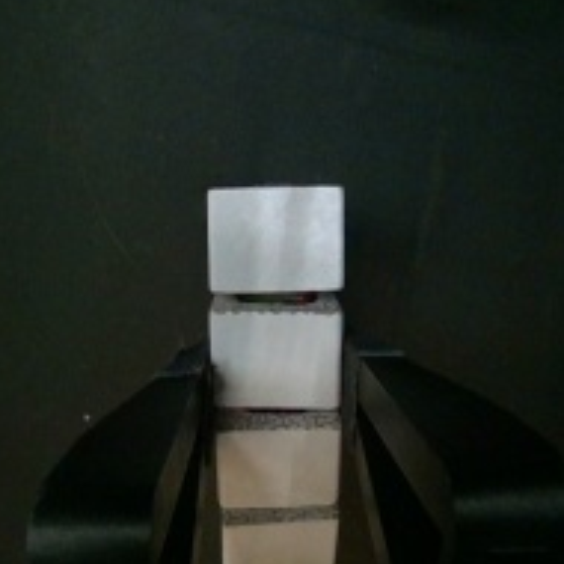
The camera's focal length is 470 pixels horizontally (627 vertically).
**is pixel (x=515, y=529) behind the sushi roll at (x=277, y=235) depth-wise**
No.

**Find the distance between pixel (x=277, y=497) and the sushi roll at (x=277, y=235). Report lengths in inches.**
Approx. 2.1 in.

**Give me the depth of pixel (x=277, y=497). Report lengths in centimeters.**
Approx. 12.9 cm.

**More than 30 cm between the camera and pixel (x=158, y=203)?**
No.

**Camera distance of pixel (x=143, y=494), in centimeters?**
Approx. 7.1 cm.

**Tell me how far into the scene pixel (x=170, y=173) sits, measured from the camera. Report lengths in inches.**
Approx. 6.8 in.

